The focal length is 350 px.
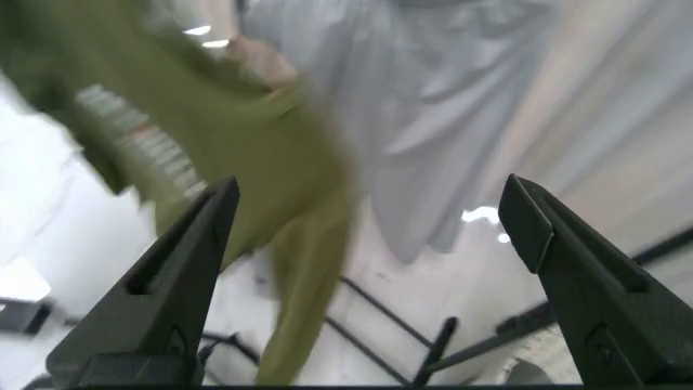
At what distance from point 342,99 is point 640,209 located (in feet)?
3.802

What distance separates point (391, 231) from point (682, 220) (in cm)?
93.8

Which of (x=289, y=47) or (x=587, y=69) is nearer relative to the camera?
(x=289, y=47)

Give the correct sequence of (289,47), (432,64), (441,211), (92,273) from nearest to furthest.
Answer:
(289,47) → (432,64) → (441,211) → (92,273)

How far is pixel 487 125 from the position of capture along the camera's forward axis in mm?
607

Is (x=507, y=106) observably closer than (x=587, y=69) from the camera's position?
Yes

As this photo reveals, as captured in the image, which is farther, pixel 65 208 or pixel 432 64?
pixel 65 208

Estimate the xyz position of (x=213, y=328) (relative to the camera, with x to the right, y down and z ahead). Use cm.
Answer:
(-39.6, 42.0, 105.9)

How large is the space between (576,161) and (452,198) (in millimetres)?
604

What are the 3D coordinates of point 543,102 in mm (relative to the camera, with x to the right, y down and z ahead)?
(624, -279, 1078)

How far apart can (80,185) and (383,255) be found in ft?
3.684

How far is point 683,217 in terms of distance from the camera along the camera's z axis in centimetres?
104.1

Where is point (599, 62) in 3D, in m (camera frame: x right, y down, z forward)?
(0.682, -0.343, 0.913)

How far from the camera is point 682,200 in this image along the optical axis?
101.1 cm

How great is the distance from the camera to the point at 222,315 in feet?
3.553

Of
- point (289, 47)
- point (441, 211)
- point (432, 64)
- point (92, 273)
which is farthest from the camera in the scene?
point (92, 273)

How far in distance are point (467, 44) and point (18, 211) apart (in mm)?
1428

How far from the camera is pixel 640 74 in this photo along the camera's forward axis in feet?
2.851

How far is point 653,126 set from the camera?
92.9 cm

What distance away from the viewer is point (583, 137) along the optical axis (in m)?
1.035

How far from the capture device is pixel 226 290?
1.127 meters

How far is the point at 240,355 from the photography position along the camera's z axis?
3.353ft

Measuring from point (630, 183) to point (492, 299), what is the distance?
578mm
